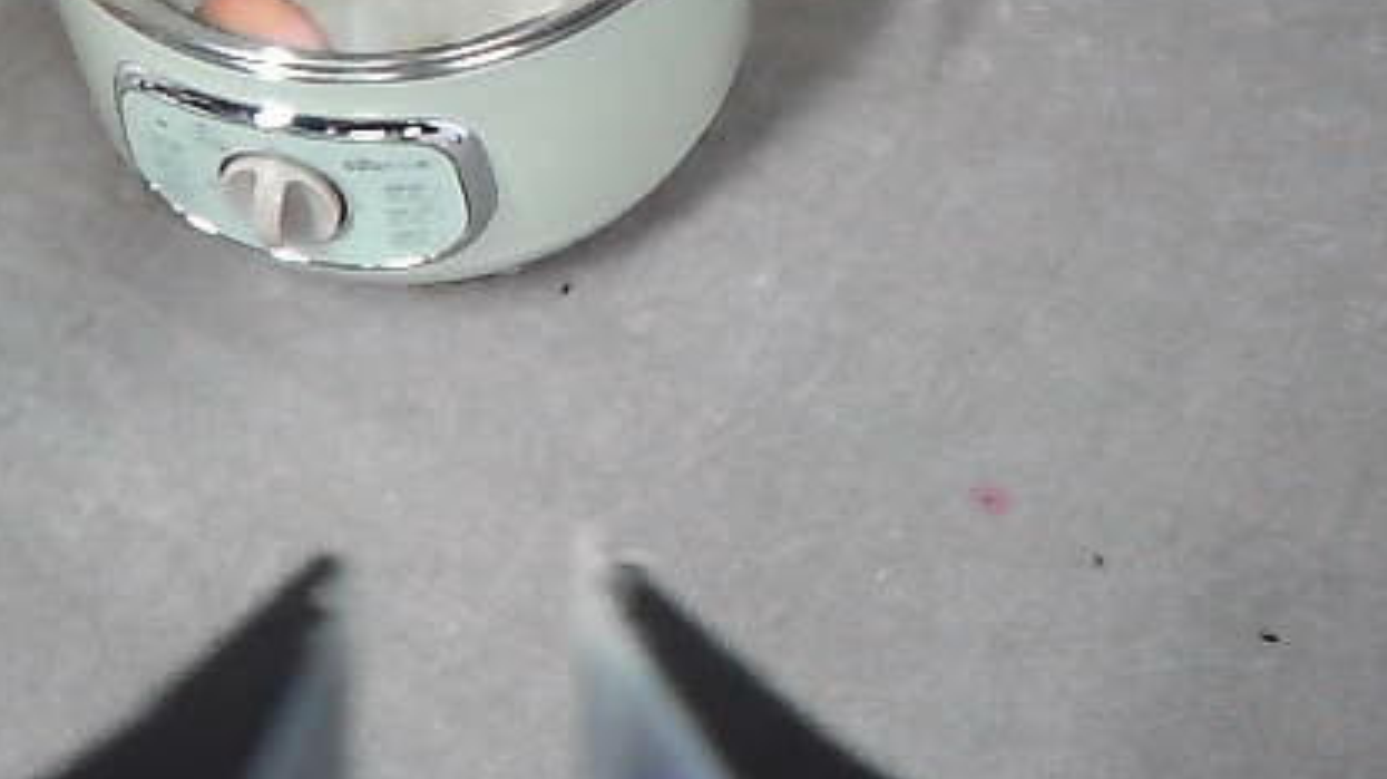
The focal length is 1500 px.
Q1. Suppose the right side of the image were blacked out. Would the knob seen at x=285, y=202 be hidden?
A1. No

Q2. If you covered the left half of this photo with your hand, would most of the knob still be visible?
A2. No

